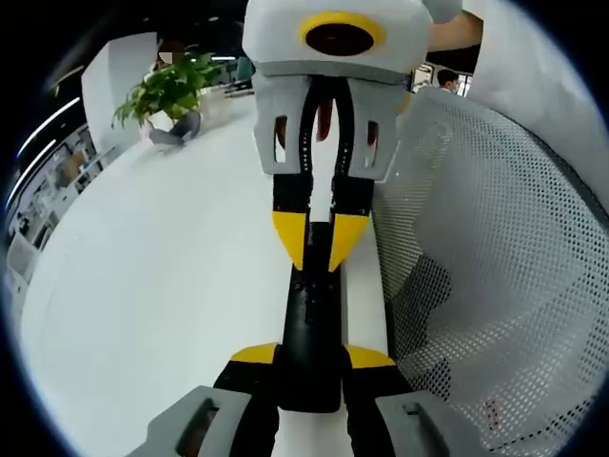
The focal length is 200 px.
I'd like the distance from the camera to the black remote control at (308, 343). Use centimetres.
12cm

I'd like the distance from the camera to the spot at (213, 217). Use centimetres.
21cm

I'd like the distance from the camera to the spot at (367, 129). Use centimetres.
10cm

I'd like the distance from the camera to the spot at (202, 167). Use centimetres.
31cm

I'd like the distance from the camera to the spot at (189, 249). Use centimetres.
18cm

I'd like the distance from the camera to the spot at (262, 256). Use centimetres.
18cm

